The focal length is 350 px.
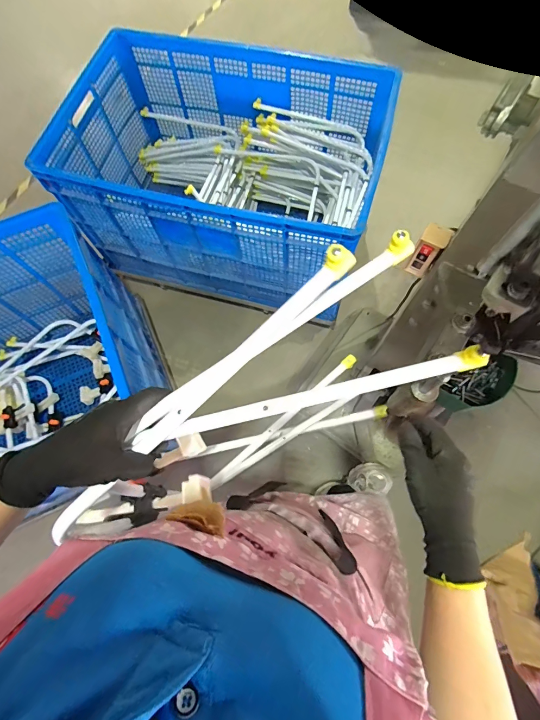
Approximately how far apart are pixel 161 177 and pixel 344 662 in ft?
6.297

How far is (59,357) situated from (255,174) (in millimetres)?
1111

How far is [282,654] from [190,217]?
1091 mm

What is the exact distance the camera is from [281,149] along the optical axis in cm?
141.5

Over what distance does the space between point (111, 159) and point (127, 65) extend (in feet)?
1.071

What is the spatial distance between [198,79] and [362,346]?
120.5cm

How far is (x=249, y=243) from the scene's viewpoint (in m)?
1.111

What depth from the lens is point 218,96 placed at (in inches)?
54.08

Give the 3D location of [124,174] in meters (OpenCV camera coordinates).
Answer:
(-0.634, -0.806, 1.524)

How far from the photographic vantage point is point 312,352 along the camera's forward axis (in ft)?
5.052

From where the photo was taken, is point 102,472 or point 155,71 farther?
point 155,71

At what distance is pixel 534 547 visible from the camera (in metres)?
1.313

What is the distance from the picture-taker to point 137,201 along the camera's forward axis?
105.9 cm

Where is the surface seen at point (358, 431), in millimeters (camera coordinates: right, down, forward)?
(323, 262, 1275)

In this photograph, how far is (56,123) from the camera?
1097mm

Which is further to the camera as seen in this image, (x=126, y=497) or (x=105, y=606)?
(x=126, y=497)

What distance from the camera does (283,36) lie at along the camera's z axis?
86.18 inches

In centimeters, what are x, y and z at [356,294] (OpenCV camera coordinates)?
(39.7, -30.2, 161.6)

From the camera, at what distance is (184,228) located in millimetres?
1138

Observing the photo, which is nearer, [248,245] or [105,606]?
[105,606]

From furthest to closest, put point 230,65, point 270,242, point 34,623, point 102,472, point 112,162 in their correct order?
point 112,162 > point 230,65 > point 270,242 > point 102,472 > point 34,623

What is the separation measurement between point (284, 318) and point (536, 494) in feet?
5.200

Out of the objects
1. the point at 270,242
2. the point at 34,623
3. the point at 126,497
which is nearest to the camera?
the point at 34,623
